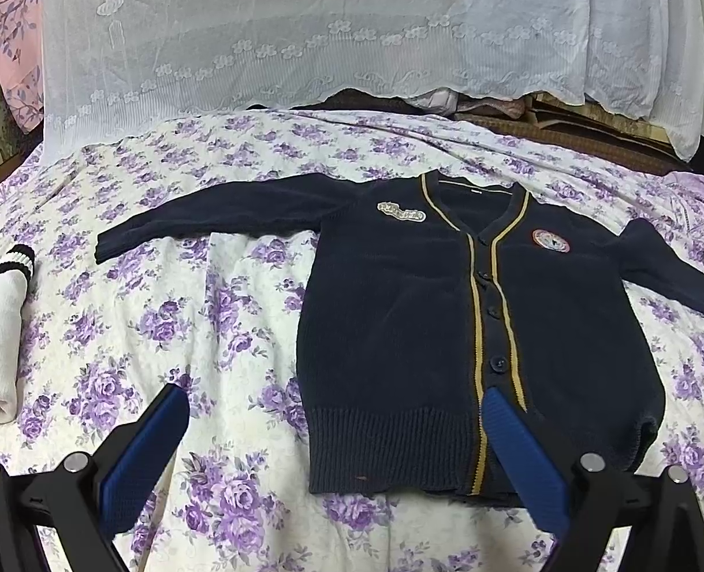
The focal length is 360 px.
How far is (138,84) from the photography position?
0.694 m

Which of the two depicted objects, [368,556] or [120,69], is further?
[120,69]

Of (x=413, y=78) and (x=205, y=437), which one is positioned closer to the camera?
(x=205, y=437)

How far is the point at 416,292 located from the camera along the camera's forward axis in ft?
0.997

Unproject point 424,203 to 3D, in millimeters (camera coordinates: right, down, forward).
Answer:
(93, -105, 440)

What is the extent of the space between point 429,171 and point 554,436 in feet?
1.531

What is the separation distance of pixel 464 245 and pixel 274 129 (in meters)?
0.451

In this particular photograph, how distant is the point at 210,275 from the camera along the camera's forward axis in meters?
0.313

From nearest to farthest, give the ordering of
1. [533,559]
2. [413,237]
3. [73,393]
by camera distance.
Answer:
1. [533,559]
2. [73,393]
3. [413,237]

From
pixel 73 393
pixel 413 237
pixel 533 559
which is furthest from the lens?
pixel 413 237

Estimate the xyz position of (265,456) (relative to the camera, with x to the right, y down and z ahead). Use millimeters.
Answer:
(-55, 111, 207)

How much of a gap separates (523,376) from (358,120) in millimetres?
594

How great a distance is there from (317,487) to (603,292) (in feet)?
1.082

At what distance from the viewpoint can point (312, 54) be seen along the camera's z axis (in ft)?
2.265

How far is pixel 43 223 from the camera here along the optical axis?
16.80 inches

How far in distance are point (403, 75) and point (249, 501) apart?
32.37 inches

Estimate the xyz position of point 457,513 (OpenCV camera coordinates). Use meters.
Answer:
(0.064, 0.135, 0.173)

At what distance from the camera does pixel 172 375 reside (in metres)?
0.241

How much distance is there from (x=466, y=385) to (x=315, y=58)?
77.5 centimetres

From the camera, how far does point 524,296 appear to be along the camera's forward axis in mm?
305

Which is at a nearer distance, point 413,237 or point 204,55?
point 413,237

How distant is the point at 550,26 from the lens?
51.4 centimetres

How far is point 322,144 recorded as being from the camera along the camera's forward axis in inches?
23.27
